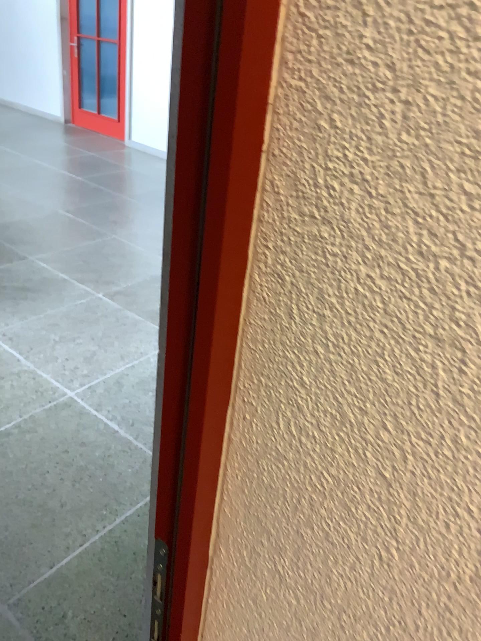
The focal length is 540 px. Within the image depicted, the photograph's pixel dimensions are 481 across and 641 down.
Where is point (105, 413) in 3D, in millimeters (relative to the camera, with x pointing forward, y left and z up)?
(2301, 575, -426)

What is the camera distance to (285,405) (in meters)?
0.38

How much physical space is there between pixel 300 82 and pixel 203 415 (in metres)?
0.25

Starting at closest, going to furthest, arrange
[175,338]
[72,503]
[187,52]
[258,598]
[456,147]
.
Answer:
[456,147] → [187,52] → [175,338] → [258,598] → [72,503]

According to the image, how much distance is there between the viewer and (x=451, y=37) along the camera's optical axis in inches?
9.4

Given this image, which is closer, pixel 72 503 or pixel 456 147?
pixel 456 147

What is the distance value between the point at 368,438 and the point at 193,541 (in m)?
0.22

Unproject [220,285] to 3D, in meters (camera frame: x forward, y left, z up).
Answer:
(0.35, 0.01, 0.02)

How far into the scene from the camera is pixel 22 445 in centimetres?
209

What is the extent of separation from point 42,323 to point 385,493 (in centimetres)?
279

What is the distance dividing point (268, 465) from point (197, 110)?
0.26m

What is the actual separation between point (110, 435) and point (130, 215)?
265 cm

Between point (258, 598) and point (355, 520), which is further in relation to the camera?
point (258, 598)

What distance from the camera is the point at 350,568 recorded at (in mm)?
385

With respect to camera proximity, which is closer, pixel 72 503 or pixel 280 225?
pixel 280 225

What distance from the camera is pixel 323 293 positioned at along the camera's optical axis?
33 cm

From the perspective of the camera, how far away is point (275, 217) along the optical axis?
0.34 m

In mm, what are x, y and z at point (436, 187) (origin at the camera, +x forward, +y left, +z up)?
(263, -96, 62)

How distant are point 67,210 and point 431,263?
14.7 feet

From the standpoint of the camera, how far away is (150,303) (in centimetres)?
325

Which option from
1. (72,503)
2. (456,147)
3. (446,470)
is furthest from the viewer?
(72,503)

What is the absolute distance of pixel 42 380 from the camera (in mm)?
2453

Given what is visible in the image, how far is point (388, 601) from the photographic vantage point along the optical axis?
0.37m
